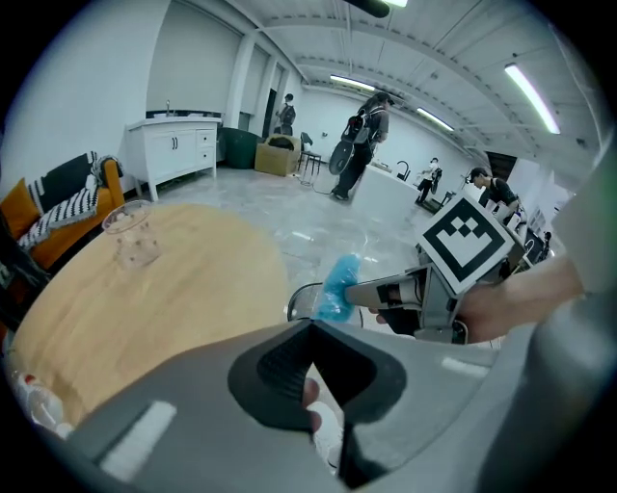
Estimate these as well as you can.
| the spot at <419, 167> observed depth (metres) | 3.91 |
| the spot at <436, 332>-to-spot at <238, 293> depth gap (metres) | 0.10 |
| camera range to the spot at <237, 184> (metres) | 1.63 |
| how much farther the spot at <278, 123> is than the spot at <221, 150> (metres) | 0.72 |
